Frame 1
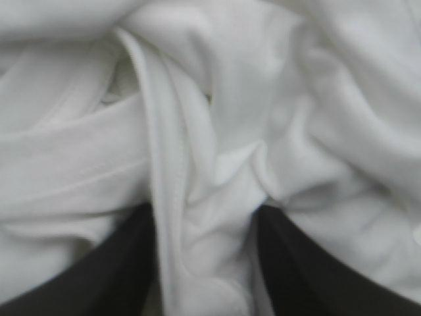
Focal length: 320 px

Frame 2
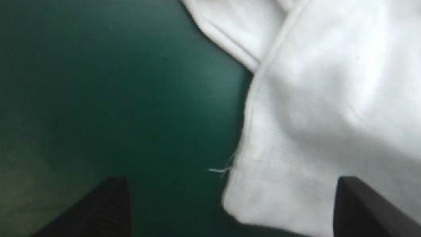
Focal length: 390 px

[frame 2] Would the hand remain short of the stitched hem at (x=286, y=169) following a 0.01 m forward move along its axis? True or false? true
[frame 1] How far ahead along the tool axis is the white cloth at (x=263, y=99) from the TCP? ~0.009 m
